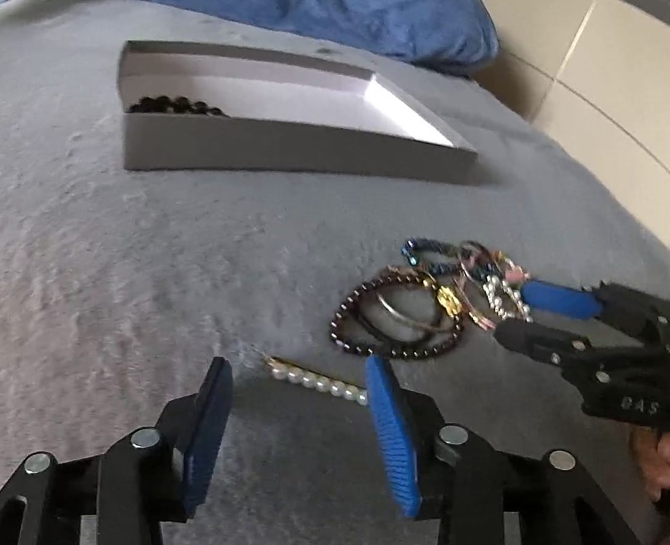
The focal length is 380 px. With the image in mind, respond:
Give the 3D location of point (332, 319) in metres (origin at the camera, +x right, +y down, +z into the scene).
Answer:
(-0.001, 0.021, 0.165)

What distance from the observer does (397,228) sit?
9.45 inches

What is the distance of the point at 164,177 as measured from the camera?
0.640 feet

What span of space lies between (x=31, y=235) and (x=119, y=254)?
0.155ft

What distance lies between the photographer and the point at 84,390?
101mm

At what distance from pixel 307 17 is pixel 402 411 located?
991 millimetres

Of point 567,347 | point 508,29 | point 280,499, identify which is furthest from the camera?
point 508,29

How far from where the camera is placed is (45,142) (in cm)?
17.9

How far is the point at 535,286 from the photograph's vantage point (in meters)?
0.232

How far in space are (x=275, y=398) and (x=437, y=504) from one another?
3.04 inches

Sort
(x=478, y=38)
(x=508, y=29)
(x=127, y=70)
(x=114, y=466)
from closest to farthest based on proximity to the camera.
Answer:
1. (x=114, y=466)
2. (x=127, y=70)
3. (x=478, y=38)
4. (x=508, y=29)

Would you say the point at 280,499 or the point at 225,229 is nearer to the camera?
the point at 280,499

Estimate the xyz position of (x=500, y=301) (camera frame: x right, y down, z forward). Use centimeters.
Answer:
(9.9, 1.7, 21.0)

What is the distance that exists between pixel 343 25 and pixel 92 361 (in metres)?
0.999

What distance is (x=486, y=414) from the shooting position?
154 millimetres

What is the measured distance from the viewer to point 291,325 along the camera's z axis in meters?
0.156

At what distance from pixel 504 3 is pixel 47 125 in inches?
81.41

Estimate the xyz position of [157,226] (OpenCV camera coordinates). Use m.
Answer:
(-0.085, -0.022, 0.167)

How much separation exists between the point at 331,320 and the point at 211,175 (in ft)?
0.382

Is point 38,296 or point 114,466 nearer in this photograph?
point 114,466

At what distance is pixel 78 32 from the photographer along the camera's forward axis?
1.156ft

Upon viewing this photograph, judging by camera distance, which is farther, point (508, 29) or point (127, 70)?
point (508, 29)

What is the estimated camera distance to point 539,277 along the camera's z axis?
0.271 metres
